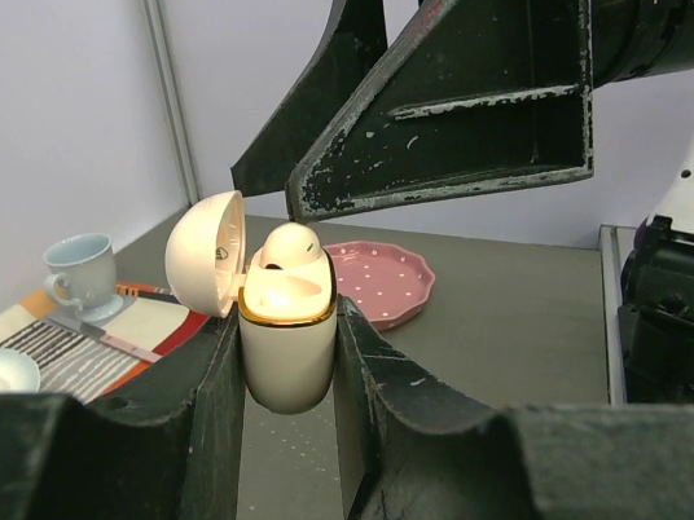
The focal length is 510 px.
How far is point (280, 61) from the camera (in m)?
0.83
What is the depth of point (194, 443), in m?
0.07
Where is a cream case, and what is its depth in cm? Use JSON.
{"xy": [284, 291], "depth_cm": 11.6}
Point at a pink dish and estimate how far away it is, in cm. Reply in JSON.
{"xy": [387, 278], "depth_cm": 66.2}
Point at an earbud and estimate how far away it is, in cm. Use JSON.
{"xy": [293, 243], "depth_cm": 13.2}
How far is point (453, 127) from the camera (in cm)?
13.7
